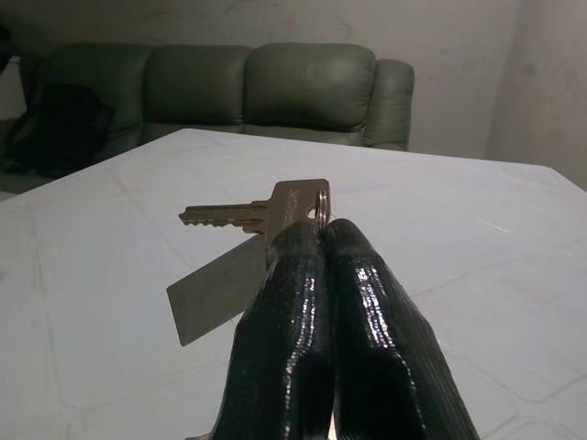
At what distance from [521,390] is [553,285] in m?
0.144

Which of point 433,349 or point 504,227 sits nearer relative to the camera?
point 433,349

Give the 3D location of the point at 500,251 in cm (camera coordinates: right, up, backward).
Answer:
(21.2, -3.9, -38.0)

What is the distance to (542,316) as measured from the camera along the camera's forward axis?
28.5 cm

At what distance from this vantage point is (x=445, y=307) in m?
0.291

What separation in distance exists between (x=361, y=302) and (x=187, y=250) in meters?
0.309

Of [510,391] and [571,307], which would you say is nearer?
[510,391]

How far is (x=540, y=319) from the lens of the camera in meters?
0.281

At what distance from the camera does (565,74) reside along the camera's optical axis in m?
0.985

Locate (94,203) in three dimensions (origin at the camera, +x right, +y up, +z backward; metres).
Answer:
(-0.238, 0.012, -0.449)

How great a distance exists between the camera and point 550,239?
41.0 cm

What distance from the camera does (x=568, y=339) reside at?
10.30 inches

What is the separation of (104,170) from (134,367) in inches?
16.36

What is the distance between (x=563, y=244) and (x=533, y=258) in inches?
2.45

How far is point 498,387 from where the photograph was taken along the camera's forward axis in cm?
22.3

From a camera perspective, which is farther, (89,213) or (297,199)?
(89,213)

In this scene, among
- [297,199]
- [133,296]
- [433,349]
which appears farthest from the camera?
[133,296]

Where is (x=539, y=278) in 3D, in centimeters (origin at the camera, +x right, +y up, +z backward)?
(22.2, -5.9, -33.4)

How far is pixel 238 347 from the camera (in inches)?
2.45

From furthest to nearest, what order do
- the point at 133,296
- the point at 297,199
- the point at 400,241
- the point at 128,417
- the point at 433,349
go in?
the point at 400,241, the point at 133,296, the point at 128,417, the point at 297,199, the point at 433,349

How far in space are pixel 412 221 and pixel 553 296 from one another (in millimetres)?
163

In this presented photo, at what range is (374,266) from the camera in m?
0.072

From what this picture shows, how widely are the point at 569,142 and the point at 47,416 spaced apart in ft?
3.636
